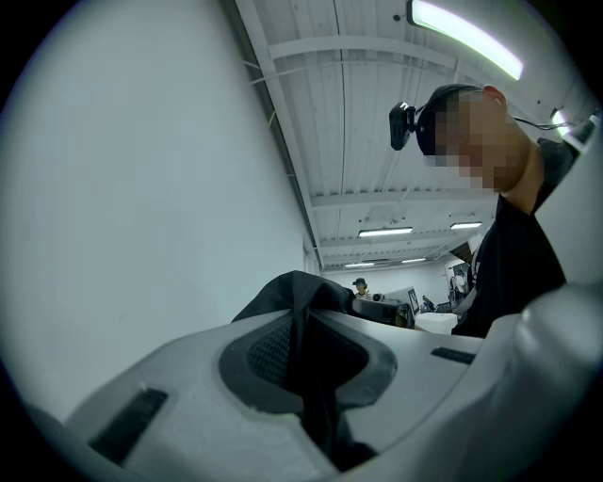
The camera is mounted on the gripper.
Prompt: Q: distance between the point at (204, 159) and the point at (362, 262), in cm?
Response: 567.8 centimetres

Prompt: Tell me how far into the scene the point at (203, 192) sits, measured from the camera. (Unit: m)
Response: 0.415 metres

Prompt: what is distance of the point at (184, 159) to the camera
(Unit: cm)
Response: 32.6 centimetres

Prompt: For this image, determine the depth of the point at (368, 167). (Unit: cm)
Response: 166.1 centimetres

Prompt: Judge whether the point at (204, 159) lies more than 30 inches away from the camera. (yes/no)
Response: no

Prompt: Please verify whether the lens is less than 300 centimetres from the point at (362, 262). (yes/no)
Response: no

